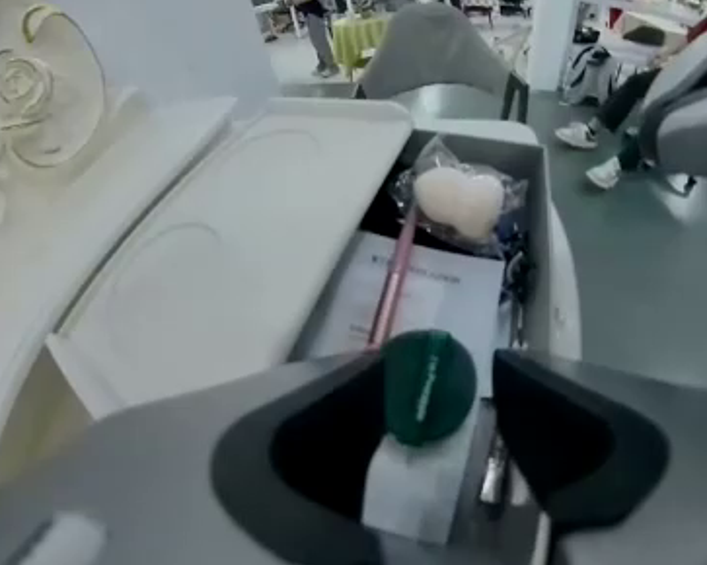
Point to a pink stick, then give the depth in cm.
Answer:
(394, 273), 18.2 cm

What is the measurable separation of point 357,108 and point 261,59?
39.9cm

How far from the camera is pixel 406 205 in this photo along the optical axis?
187 millimetres

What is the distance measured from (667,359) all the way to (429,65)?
1332 millimetres

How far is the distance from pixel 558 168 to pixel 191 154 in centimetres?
161.4

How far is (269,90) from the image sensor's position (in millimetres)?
487

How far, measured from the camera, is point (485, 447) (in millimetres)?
139

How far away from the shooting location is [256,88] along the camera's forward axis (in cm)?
45.2

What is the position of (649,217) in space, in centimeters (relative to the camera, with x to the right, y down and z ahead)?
(135.9, -22.6, 90.5)

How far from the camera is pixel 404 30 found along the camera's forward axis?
69.6 cm

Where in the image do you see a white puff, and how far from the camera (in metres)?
(462,199), 0.158 metres

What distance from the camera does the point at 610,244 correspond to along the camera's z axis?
3.051ft

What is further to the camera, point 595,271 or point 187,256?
point 595,271

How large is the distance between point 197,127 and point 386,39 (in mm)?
820

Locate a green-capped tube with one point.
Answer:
(427, 390)

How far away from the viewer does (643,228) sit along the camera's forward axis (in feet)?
2.94

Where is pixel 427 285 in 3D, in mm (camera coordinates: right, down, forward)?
(45, 3, 178)

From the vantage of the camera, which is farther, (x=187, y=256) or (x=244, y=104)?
(x=244, y=104)

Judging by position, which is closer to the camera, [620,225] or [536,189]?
[536,189]

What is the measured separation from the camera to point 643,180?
3.258ft
